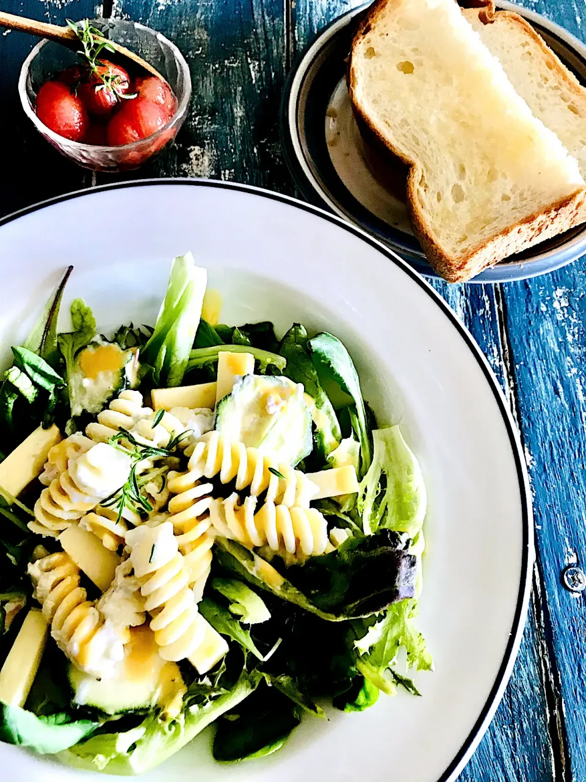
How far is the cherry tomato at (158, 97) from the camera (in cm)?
35.9
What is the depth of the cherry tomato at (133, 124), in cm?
34.9
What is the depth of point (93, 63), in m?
0.348
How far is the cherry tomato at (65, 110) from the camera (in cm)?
34.8
